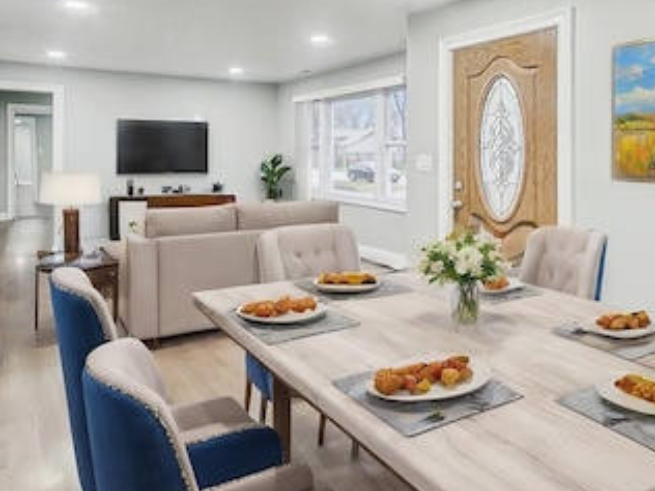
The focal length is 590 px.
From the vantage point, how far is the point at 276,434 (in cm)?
180

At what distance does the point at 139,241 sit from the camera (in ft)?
13.3

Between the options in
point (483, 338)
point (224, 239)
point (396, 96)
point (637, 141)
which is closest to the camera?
point (483, 338)

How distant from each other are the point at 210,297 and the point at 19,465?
1.17m

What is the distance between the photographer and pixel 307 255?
278cm

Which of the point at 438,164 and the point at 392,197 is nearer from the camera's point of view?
the point at 438,164

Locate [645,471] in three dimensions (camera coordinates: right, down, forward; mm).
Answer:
(522, 365, 958)

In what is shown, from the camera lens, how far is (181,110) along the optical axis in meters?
8.35

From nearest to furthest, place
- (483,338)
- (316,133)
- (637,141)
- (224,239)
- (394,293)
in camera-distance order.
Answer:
(483,338)
(394,293)
(637,141)
(224,239)
(316,133)

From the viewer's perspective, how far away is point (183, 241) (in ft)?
13.5

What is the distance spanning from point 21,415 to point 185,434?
69.0 inches

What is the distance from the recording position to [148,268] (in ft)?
13.3

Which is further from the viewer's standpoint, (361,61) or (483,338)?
(361,61)

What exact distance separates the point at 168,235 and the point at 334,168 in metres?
4.18

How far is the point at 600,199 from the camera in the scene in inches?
127

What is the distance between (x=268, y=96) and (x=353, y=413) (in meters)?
8.19

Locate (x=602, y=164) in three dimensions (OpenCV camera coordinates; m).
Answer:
(1.56, -0.46, 3.19)

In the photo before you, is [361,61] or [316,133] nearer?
[361,61]

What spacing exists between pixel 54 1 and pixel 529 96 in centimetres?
347

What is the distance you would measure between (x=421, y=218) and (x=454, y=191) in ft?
1.33

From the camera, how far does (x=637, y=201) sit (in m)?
3.04

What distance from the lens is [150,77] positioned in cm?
808

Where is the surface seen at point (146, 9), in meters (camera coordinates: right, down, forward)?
(-1.40, -1.85, 4.60)
